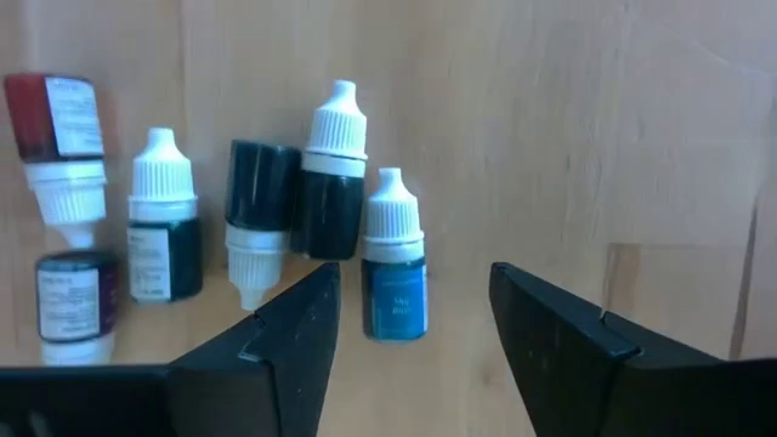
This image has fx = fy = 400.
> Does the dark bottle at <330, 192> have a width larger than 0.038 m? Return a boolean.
False
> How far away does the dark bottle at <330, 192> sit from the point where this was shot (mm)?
It's about 104 mm away.
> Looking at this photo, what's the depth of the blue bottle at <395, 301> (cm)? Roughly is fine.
11 cm or so.
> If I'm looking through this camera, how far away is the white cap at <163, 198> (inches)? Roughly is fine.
Depth: 4 in.
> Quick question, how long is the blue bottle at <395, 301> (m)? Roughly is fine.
My estimate is 0.05 m.
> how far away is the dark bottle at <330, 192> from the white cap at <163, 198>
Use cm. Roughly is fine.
Somewhere around 4 cm.
